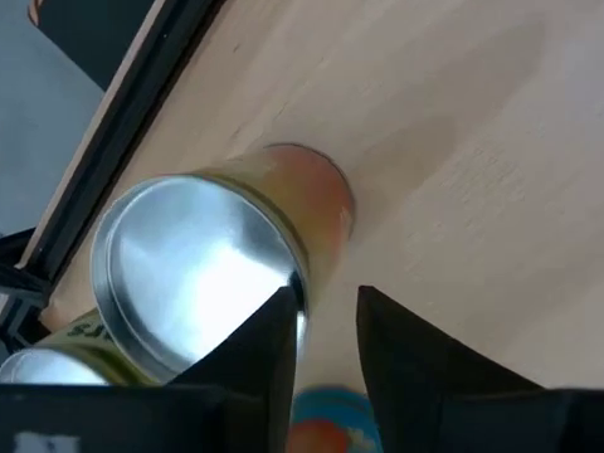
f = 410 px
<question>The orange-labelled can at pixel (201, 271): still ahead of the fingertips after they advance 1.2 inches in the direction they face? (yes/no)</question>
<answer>No</answer>
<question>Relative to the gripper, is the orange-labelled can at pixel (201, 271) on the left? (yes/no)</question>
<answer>Yes</answer>
